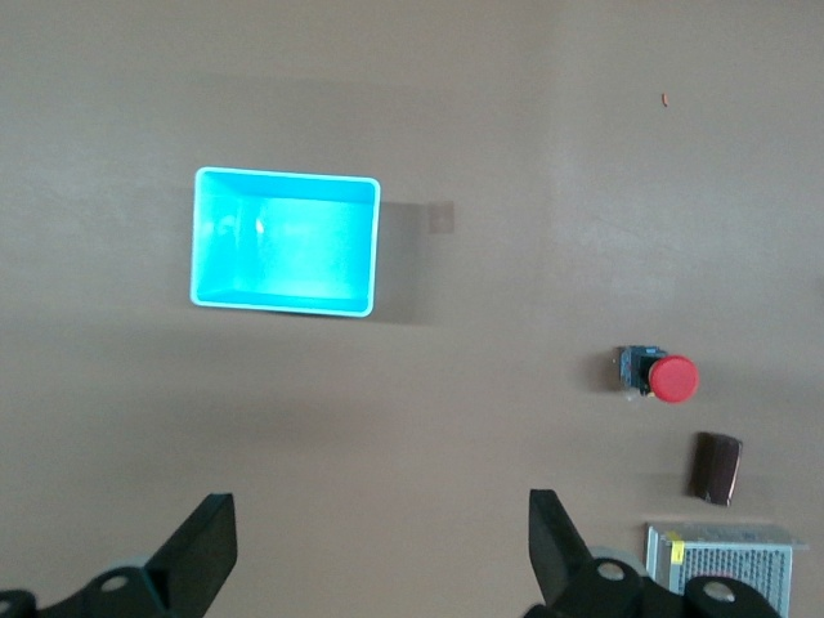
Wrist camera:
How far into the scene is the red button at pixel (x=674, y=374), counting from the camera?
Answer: 40.2 centimeters
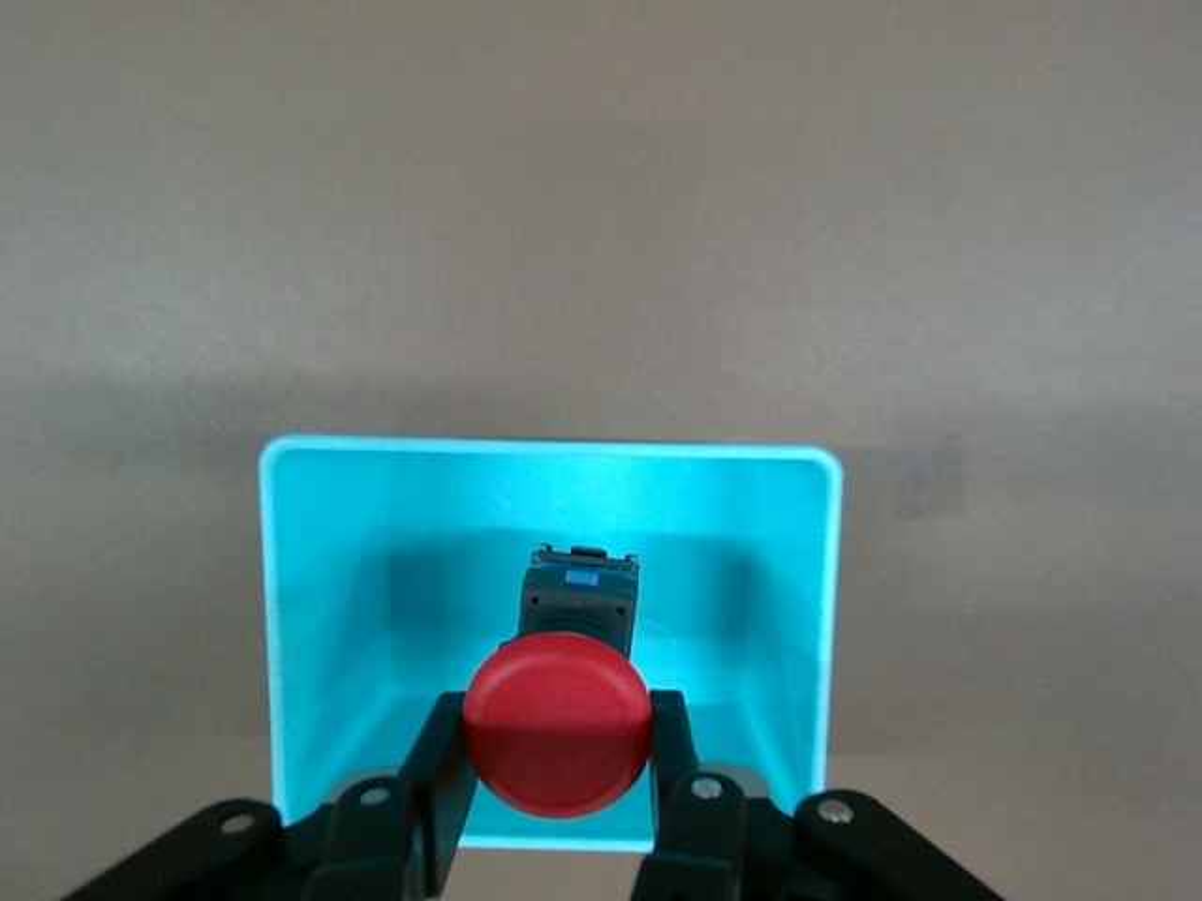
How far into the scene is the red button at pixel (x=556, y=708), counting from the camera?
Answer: 14.9 centimeters
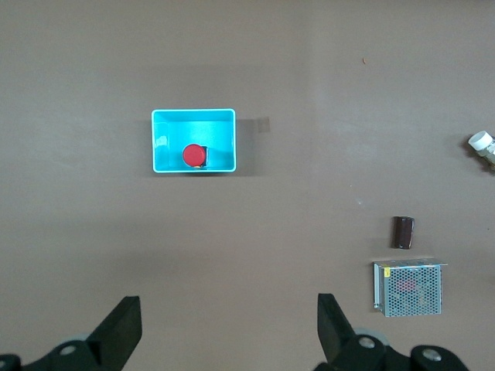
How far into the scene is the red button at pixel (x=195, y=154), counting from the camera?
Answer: 51.9 centimeters
